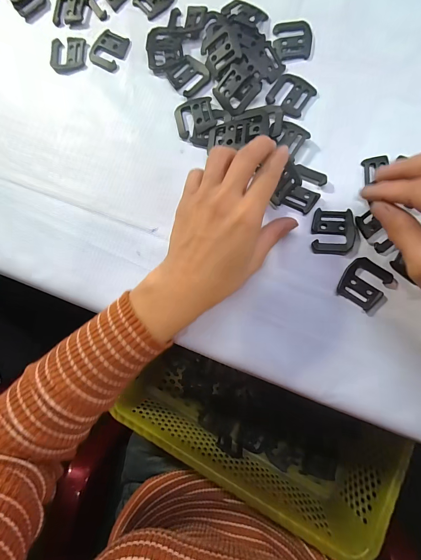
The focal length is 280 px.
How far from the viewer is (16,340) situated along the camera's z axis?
48.8 cm

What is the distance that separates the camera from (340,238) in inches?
9.95

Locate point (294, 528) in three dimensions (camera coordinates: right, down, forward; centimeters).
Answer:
(9.4, 27.7, 31.3)

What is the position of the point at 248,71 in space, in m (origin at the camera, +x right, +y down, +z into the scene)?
(0.036, -0.198, 0.268)

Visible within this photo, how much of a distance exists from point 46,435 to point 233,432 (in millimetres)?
277

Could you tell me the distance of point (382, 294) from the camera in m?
0.244

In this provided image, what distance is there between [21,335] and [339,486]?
55.0 cm

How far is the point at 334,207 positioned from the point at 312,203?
0.065ft

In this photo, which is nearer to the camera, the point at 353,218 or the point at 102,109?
the point at 353,218

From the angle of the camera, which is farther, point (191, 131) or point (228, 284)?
point (191, 131)

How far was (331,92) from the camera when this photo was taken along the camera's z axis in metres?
0.267

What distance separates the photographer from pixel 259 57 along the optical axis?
10.63 inches

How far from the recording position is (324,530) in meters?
0.327

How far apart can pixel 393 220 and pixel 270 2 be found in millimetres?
263

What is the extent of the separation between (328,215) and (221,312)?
0.431 ft

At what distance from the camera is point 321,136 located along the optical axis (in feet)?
0.872

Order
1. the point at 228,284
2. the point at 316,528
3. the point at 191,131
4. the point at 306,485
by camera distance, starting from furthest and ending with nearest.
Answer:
the point at 306,485
the point at 316,528
the point at 191,131
the point at 228,284

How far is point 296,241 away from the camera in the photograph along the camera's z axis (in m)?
0.258

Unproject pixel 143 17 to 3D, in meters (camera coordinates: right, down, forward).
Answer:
(-0.071, -0.281, 0.301)

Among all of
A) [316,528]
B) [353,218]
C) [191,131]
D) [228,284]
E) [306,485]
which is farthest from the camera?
[306,485]

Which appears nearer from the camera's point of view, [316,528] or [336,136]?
[336,136]

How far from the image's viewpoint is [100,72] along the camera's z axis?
30.2cm

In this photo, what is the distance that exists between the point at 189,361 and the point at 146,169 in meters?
0.293
